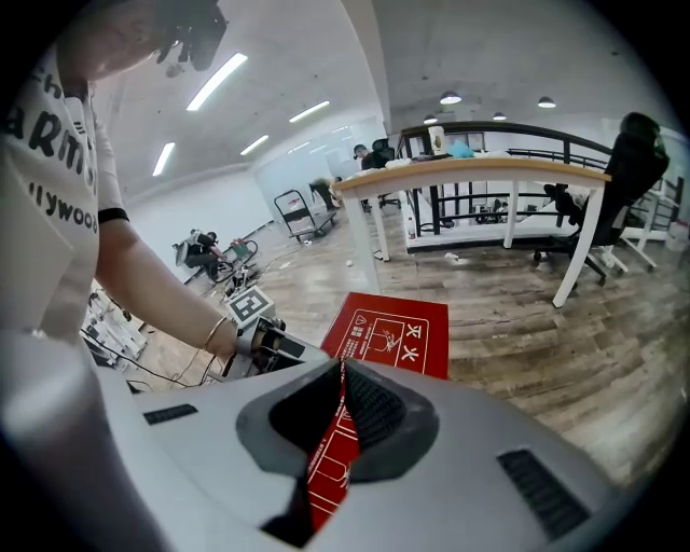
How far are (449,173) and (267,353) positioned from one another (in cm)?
63.8

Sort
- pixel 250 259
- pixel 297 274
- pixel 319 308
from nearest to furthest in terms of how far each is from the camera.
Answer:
pixel 319 308, pixel 297 274, pixel 250 259

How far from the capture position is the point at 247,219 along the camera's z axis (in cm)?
526.9

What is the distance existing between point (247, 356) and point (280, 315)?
1162 mm

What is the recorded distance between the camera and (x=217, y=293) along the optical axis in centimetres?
218.0

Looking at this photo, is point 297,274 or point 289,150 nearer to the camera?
point 297,274

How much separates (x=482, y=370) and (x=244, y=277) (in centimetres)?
243.0

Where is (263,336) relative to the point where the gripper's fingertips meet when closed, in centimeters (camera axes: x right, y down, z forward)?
(-11.6, 3.4, 12.3)

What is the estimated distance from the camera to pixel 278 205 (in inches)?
95.26

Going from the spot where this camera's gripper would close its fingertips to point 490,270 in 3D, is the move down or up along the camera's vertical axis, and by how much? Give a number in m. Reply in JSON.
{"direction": "up", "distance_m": 0.130}

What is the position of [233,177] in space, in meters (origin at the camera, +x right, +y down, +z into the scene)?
(-3.925, -3.684, 4.590)

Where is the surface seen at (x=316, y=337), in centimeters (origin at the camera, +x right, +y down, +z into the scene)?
(-17.2, 36.4, 99.4)

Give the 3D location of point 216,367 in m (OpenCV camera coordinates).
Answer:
(-1.023, 0.695, 1.021)

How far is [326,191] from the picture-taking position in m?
4.165

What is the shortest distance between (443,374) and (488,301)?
3.083 ft

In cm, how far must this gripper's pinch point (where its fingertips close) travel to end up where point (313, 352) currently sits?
13.0

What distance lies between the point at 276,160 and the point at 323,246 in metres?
4.900

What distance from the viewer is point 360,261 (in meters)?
1.590

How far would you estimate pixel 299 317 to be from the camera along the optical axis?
47.22 inches

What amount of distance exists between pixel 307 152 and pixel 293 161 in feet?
1.870

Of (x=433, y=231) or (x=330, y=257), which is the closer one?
(x=433, y=231)

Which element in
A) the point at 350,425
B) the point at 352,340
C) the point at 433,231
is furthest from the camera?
the point at 433,231

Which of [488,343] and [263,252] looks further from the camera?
[263,252]

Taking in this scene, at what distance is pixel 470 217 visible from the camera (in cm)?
119.3

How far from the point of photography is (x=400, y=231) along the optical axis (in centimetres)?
190.0

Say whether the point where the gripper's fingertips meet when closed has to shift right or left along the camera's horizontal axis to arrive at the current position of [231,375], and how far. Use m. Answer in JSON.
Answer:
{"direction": "left", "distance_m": 0.154}

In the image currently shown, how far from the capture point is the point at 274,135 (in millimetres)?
4143
